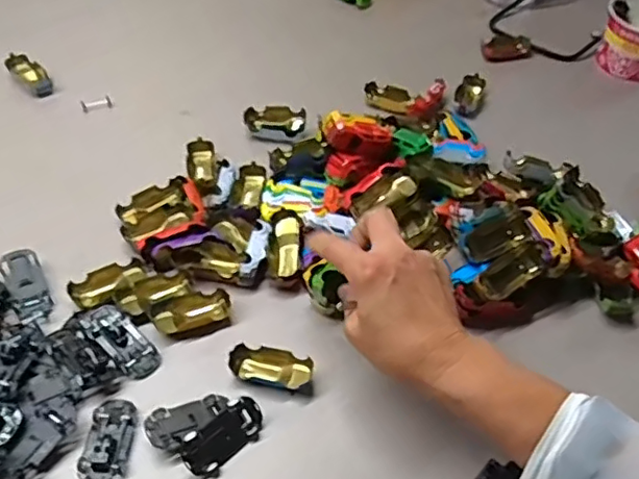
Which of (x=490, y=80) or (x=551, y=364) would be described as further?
(x=490, y=80)

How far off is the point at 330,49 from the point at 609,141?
34.7 centimetres

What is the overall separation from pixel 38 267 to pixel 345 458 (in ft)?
1.00

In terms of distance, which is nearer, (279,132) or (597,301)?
(597,301)

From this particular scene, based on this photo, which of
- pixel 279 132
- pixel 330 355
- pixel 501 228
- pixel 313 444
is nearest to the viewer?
pixel 313 444

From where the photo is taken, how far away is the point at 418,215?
56.6 cm

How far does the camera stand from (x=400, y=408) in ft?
1.45

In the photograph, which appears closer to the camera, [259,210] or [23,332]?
[23,332]

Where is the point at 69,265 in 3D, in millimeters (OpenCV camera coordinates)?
(-221, 26, 543)

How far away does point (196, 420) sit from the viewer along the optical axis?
0.43 metres

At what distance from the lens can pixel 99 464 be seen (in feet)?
1.31

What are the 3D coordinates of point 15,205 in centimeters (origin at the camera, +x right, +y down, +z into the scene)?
(-30.3, -2.9, 62.2)

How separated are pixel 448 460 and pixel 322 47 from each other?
55.9cm

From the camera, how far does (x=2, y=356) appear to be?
43.5cm

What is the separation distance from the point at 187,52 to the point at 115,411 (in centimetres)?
45.1

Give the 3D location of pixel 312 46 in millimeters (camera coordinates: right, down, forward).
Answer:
(-8, -229, 796)

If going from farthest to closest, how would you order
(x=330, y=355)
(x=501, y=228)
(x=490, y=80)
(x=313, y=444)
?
1. (x=490, y=80)
2. (x=501, y=228)
3. (x=330, y=355)
4. (x=313, y=444)

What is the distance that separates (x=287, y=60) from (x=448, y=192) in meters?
0.30

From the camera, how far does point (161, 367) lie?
1.534 ft

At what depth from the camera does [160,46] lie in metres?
0.74

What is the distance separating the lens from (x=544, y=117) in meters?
0.73

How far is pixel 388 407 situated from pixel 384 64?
0.47m

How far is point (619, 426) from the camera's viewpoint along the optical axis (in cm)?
34.9
